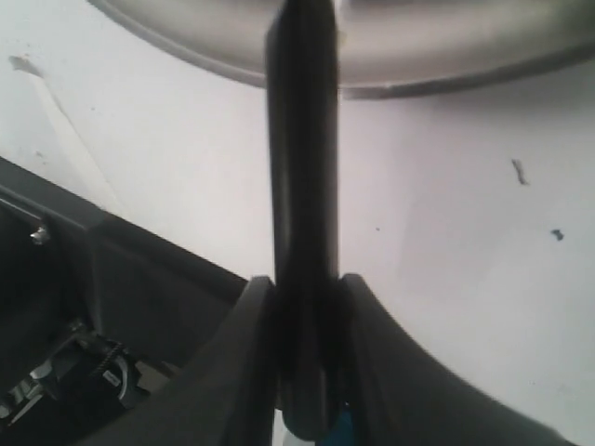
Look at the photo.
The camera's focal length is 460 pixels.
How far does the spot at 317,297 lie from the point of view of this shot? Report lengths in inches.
~4.0 inches
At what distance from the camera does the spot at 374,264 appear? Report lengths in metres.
~0.155 metres
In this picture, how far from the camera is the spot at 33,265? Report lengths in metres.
~0.255 metres
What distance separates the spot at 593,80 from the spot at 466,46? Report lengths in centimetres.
~2.7 centimetres
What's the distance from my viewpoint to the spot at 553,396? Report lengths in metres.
~0.142 metres
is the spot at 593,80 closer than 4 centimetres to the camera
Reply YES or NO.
NO
